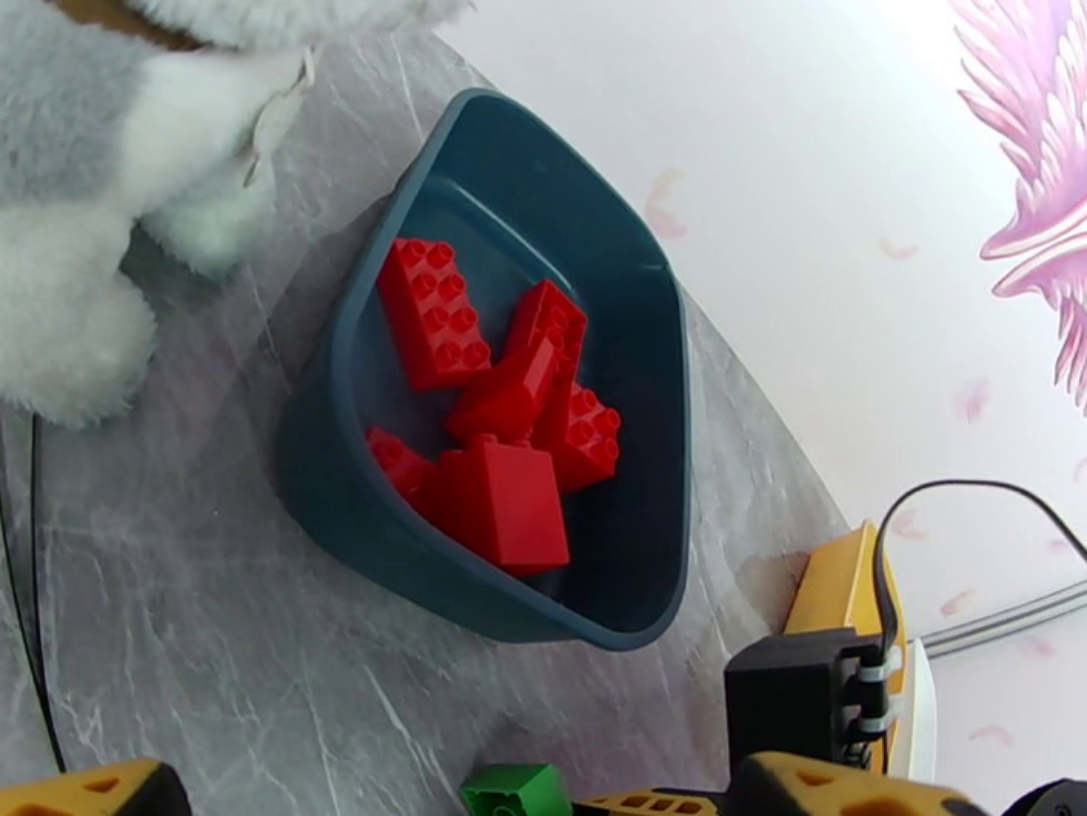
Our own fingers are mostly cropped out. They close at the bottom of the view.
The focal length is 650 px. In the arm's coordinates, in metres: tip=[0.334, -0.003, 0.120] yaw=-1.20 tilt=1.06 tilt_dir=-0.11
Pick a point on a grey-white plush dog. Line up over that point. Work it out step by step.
Grey-white plush dog: pixel (31, 128)
Where the gripper would land: (222, 763)
Offset right in the image ≈ -0.096 m
Offset up in the image ≈ 0.105 m
Image right, in the arm's axes = (cos(yaw), sin(yaw)) = (cos(-1.20), sin(-1.20)) = (0.362, -0.932)
Image up, in the arm's axes = (-sin(yaw), cos(yaw)) = (0.932, 0.362)
Move = offset right * image right + offset up * image up = -0.096 * (0.362, -0.932) + 0.105 * (0.932, 0.362) = (0.063, 0.127) m
New position = tip + move = (0.334, -0.003) + (0.063, 0.127) = (0.397, 0.124) m
Distance to move = sqrt(0.063^2 + 0.127^2) = 0.142 m
Already lined up (within 0.02 m)? 0.142 >= 0.02, so no
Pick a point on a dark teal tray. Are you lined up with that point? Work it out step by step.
Dark teal tray: pixel (498, 187)
Where the gripper would land: (222, 763)
Offset right in the image ≈ 0.098 m
Offset up in the image ≈ 0.282 m
Image right, in the arm's axes = (cos(yaw), sin(yaw)) = (cos(-1.20), sin(-1.20)) = (0.362, -0.932)
Image up, in the arm's axes = (-sin(yaw), cos(yaw)) = (0.932, 0.362)
Move = offset right * image right + offset up * image up = 0.098 * (0.362, -0.932) + 0.282 * (0.932, 0.362) = (0.298, 0.011) m
New position = tip + move = (0.334, -0.003) + (0.298, 0.011) = (0.632, 0.008) m
Distance to move = sqrt(0.298^2 + 0.011^2) = 0.298 m
Lined up (within 0.02 m)? 0.298 >= 0.02, so no
